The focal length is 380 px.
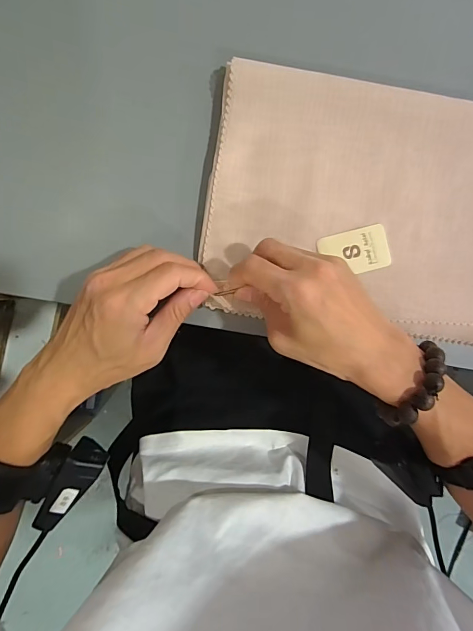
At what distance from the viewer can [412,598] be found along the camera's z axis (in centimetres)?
27.5

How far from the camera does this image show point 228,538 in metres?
0.349

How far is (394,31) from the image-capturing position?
35.4cm

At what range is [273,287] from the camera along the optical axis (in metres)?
0.266

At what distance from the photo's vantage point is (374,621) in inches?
10.37

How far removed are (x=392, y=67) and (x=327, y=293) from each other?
29.4 centimetres

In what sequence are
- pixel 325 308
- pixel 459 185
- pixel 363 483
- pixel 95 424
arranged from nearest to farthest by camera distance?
pixel 325 308 → pixel 459 185 → pixel 363 483 → pixel 95 424

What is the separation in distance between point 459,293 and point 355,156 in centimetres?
15.7

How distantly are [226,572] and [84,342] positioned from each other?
0.717ft

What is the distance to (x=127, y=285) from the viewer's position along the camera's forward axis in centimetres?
27.5

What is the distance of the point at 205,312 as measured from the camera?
34.4 centimetres

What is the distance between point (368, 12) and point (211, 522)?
51.9cm

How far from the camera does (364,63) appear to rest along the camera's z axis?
1.235 ft

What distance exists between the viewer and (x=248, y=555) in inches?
13.53

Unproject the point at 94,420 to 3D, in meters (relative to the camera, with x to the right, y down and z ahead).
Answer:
(-0.360, 0.265, 1.030)

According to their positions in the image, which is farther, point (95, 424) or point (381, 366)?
point (95, 424)

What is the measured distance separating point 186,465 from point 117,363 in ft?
0.612

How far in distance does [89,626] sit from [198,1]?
1.742 feet

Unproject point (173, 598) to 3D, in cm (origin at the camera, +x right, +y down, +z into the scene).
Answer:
(-4.2, 19.8, 28.9)

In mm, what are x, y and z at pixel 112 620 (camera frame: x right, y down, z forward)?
(-76, 189, 260)

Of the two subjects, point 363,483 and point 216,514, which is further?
point 363,483

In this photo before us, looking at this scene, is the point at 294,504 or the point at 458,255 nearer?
the point at 458,255

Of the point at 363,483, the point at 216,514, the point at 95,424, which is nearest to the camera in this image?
the point at 216,514
